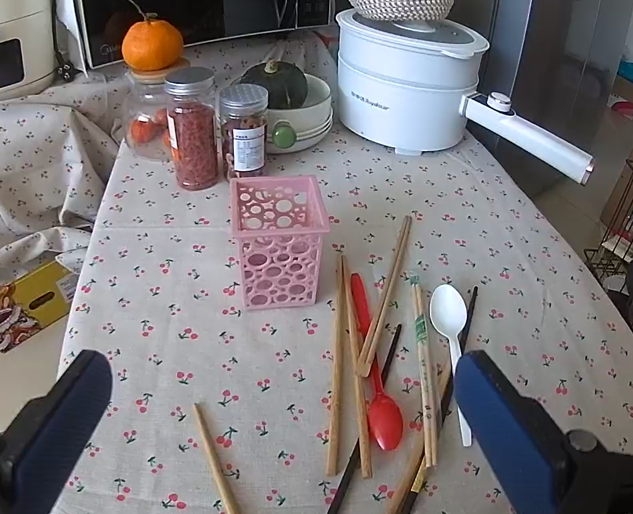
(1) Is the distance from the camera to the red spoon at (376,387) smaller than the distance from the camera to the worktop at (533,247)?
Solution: Yes
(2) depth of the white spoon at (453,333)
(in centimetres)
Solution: Approximately 35.9 cm
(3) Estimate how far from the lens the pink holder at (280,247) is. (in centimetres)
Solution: Approximately 32.6 cm
